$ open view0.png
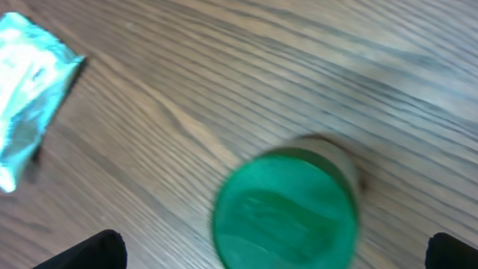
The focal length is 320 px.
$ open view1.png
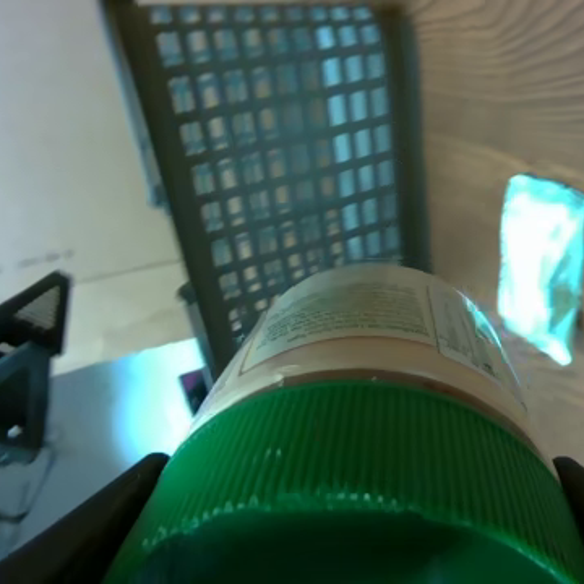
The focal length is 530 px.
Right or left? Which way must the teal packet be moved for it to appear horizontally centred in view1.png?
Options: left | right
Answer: left
